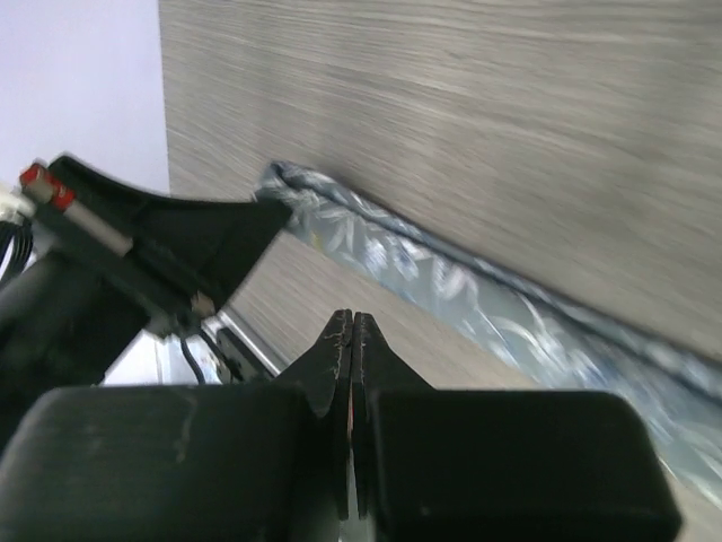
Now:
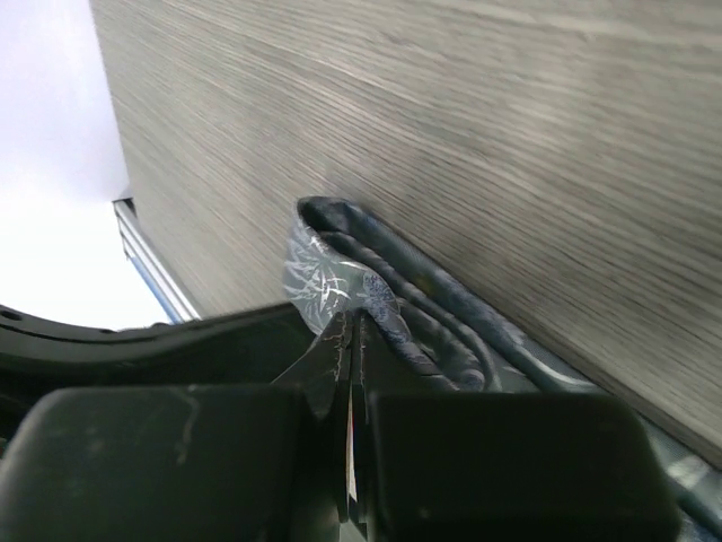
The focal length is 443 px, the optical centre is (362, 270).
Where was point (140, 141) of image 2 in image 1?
[194, 166]
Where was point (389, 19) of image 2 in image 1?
[449, 44]
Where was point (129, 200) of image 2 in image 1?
hidden
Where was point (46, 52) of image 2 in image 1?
[110, 97]
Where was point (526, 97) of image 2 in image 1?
[545, 82]
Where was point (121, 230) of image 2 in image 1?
hidden
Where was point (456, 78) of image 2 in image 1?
[497, 76]
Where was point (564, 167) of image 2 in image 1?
[572, 122]
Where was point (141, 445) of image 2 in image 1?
on the gripper
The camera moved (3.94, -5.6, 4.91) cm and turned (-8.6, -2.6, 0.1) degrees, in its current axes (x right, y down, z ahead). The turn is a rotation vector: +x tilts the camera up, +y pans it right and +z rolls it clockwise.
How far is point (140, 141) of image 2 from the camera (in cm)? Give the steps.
Match in image 1: (194, 166)
Lens distortion: small
Corrected for the turn = (194, 166) rotated by (8.6, 2.6, -0.1) degrees = (209, 95)
Parallax in x = 209 - 140 = 69 px
Pixels from centre = 209 - 362 = -153 px
Depth = (focal length × move right - pixels from centre × move ahead) / parallax = (443 × 3.94 - (-153) × 4.91) / 69 = (1745.42 - (-751.23)) / 69 = 2496.65 / 69 = 36.2 cm
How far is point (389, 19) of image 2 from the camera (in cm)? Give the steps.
Match in image 1: (449, 44)
Lens distortion: small
Corrected for the turn = (449, 44) rotated by (8.6, 2.6, -0.1) degrees = (479, -51)
Parallax in x = 479 - 389 = 90 px
Pixels from centre = 479 - 362 = 117 px
Depth = (focal length × move right - pixels from centre × move ahead) / parallax = (443 × 3.94 - 117 × 4.91) / 90 = (1745.42 - 574.47) / 90 = 1170.95 / 90 = 13.0 cm
